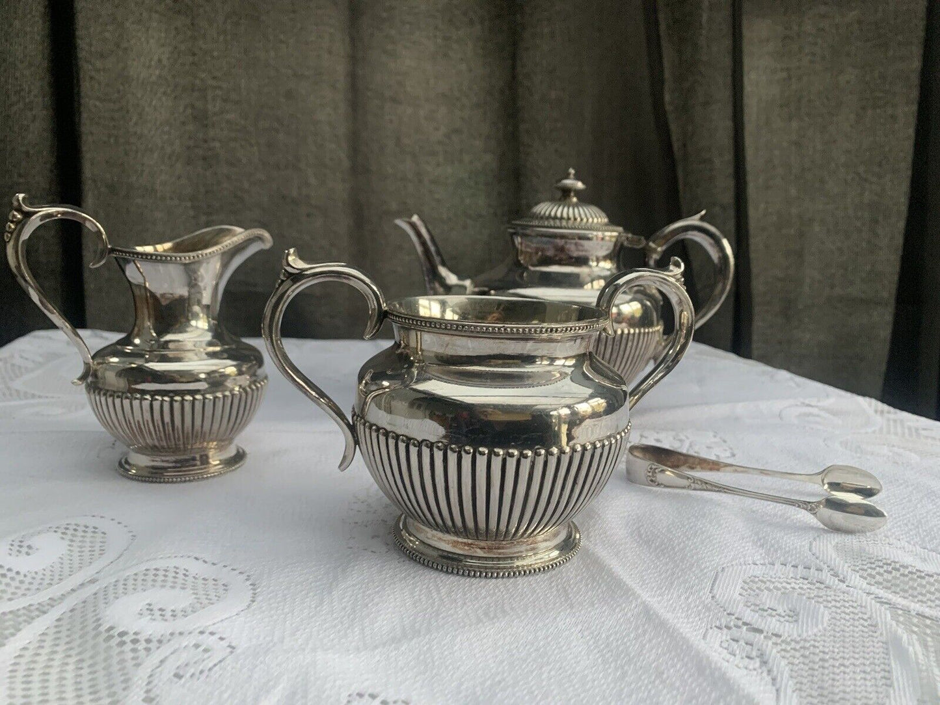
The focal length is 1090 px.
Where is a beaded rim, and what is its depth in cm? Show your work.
Position in the image: (496, 326)
Edges: (388, 317), (598, 330)
Span in the image = sqrt((598 - 388)^2 + (330 - 317)^2) = 210 px
Physical span ≈ 9.6 cm
Depth = focal length * physical span / span in the image = 1090 * 9.6 / 210 = 49.8 cm
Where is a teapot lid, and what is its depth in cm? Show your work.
Position in the image: (567, 213)
Edges: (511, 221), (622, 228)
Span in the image = sqrt((622 - 511)^2 + (228 - 221)^2) = 111 px
Physical span ≈ 7.8 cm
Depth = focal length * physical span / span in the image = 1090 * 7.8 / 111 = 76.6 cm
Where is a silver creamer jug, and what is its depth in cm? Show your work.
Position in the image: (164, 348)
Edges: (82, 211), (221, 473)
Span in the image = sqrt((221 - 82)^2 + (473 - 211)^2) = 297 px
Physical span ≈ 16.7 cm
Depth = focal length * physical span / span in the image = 1090 * 16.7 / 297 = 61.3 cm
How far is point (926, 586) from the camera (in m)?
0.505
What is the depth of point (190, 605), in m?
0.472
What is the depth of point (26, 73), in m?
1.024
